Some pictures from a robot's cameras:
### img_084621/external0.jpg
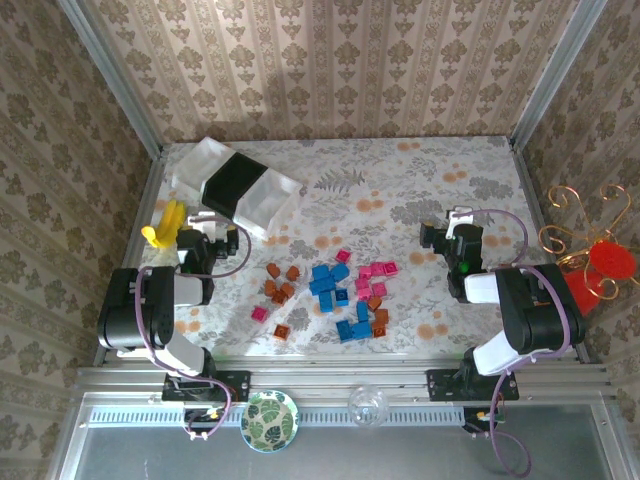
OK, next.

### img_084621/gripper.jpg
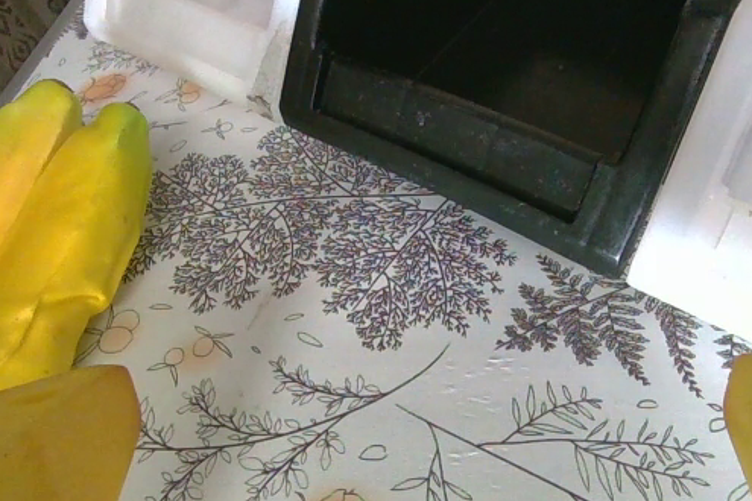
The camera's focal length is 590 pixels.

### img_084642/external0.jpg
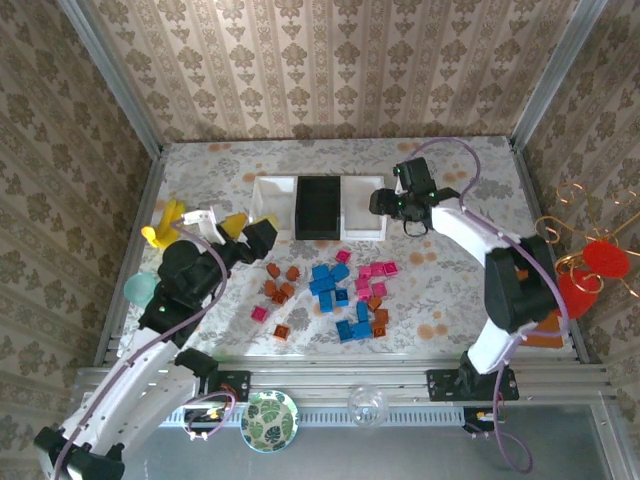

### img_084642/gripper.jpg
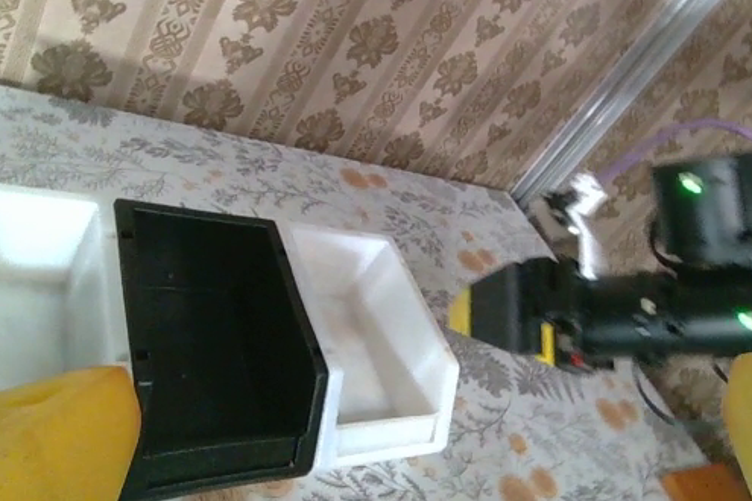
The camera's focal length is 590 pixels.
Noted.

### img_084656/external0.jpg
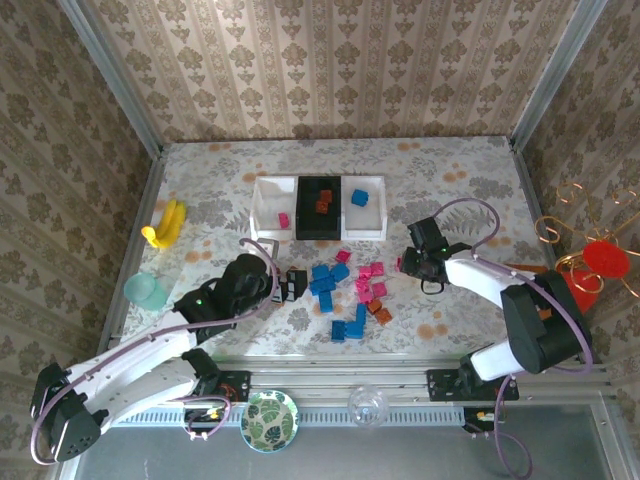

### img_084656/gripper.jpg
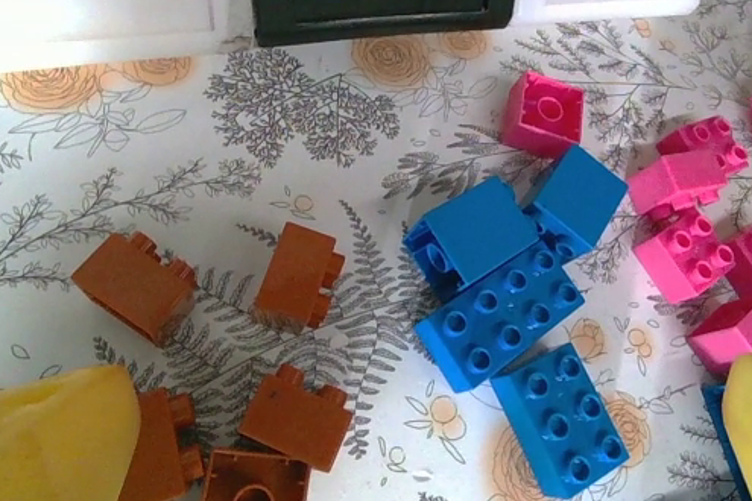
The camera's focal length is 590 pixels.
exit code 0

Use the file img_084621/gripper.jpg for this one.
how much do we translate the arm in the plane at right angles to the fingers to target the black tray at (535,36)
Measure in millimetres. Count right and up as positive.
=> [48, 14]
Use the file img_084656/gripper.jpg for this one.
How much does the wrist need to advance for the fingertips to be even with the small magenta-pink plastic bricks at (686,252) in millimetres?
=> 158
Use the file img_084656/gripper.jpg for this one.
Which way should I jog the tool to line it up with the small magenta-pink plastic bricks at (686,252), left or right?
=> right
